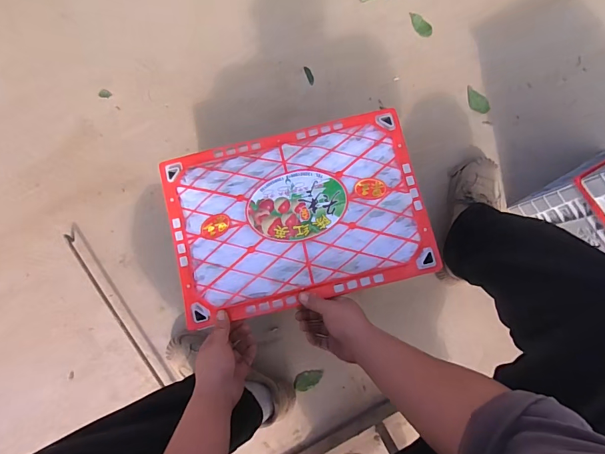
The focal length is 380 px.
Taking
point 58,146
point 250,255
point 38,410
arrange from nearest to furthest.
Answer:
1. point 250,255
2. point 38,410
3. point 58,146

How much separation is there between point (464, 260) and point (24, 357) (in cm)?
93.1

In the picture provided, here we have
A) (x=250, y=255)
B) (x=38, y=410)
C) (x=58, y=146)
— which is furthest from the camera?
(x=58, y=146)

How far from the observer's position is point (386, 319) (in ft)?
2.669

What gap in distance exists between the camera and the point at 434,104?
876 millimetres

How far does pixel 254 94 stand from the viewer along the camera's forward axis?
2.829 ft

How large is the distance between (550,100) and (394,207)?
1.802ft

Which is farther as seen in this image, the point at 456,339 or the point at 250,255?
the point at 456,339

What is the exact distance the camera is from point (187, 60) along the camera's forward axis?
93.8 centimetres

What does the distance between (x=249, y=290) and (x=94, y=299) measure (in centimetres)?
42.7

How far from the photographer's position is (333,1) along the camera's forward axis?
0.904 m

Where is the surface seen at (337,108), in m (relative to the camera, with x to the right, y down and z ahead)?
(0.081, -0.275, 0.878)

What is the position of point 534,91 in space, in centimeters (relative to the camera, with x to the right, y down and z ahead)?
(52.8, -30.9, 86.9)

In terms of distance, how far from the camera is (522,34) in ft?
2.870

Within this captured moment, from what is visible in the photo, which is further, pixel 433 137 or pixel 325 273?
pixel 433 137

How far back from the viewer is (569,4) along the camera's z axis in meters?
0.866

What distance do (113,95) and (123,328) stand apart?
1.802 feet

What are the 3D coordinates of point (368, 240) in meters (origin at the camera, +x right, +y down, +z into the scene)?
(0.103, 0.021, 0.596)

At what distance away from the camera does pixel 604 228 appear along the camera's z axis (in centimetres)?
64.3

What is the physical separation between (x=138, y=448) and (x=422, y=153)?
78.4 centimetres

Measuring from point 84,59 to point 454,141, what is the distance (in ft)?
3.020

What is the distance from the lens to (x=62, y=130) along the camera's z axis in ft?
2.887
